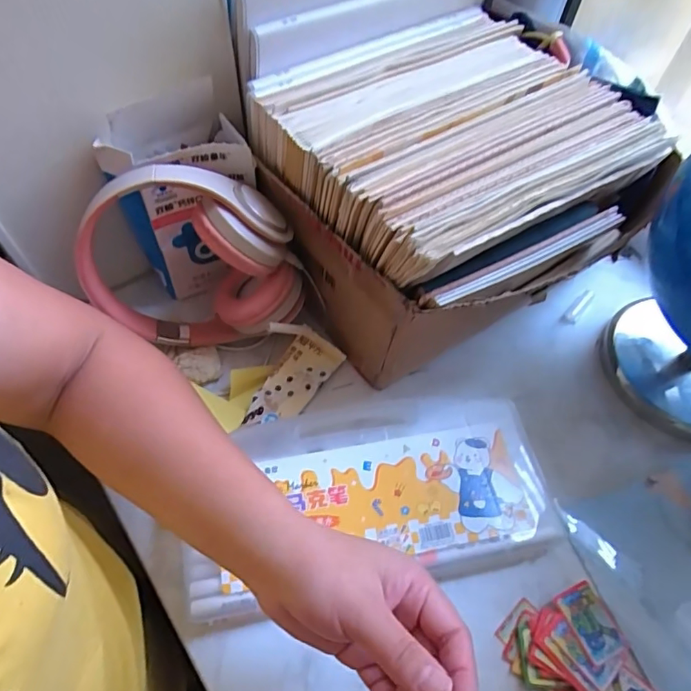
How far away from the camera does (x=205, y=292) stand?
0.536 metres

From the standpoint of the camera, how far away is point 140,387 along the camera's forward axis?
31.9 centimetres

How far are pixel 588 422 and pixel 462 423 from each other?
5.24 inches

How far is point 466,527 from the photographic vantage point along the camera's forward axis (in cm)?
39.3

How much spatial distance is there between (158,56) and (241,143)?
123 millimetres

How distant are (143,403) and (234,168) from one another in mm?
221

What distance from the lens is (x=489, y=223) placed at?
0.344 metres

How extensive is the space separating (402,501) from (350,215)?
22.3 centimetres

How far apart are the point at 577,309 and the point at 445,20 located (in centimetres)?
31.5

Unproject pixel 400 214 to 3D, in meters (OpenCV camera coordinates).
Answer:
(0.037, -0.090, 0.350)

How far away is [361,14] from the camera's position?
0.446 m

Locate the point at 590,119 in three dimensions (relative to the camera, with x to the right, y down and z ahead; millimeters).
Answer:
(202, -187, 423)

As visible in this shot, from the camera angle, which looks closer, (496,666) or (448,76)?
(496,666)

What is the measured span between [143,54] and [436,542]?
0.478 metres

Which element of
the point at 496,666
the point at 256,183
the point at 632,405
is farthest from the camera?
the point at 632,405

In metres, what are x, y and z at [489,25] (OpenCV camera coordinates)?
(0.137, -0.305, 0.488)

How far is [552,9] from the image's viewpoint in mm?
582

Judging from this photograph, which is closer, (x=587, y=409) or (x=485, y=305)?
(x=485, y=305)

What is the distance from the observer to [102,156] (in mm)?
410

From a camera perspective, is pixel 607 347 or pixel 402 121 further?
pixel 607 347

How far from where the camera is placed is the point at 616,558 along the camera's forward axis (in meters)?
0.420

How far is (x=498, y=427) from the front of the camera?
1.434 ft

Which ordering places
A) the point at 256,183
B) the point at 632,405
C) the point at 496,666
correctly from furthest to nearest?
1. the point at 632,405
2. the point at 256,183
3. the point at 496,666
